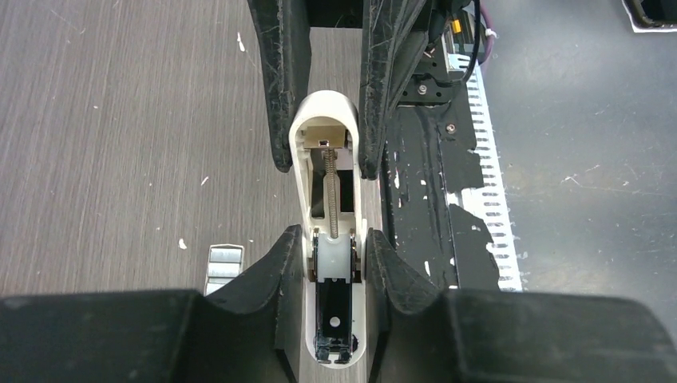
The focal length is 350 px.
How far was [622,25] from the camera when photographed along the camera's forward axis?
0.471 meters

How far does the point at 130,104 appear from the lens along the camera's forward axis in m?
0.353

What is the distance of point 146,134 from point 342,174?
0.302 metres

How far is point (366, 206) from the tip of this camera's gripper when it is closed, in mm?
206

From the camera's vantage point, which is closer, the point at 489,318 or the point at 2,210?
the point at 489,318

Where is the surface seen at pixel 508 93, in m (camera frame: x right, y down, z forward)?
(0.205, -0.119, 0.414)

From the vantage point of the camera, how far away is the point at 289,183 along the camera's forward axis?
1.147 feet

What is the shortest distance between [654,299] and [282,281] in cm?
44.8

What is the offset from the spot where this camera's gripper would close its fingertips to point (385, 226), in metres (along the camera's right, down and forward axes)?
(0.050, 0.016, 0.200)

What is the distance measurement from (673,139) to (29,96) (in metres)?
0.731

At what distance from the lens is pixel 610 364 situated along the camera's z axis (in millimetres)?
30

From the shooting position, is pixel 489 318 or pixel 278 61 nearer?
pixel 489 318

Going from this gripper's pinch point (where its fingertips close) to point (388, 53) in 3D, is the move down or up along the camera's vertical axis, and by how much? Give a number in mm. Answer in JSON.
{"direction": "up", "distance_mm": 60}

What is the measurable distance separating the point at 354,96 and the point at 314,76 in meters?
0.050

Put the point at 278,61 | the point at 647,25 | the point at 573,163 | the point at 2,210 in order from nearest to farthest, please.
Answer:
the point at 278,61, the point at 2,210, the point at 573,163, the point at 647,25

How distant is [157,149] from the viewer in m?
0.343

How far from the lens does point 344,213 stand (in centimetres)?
12.7

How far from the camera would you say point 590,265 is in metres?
0.360

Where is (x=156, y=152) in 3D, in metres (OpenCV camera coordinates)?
(-0.182, -0.040, 0.342)

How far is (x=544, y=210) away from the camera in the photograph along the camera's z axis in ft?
1.224

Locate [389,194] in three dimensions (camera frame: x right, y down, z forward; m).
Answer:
(0.054, 0.002, 0.359)

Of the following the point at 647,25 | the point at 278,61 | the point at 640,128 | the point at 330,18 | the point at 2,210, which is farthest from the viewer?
the point at 647,25

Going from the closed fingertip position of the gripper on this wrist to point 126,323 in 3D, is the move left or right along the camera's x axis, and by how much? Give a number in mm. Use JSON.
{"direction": "left", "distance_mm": 17}

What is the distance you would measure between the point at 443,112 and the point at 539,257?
0.185 m

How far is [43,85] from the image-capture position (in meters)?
0.347

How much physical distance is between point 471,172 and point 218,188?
0.871ft

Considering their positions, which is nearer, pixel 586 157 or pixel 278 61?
pixel 278 61
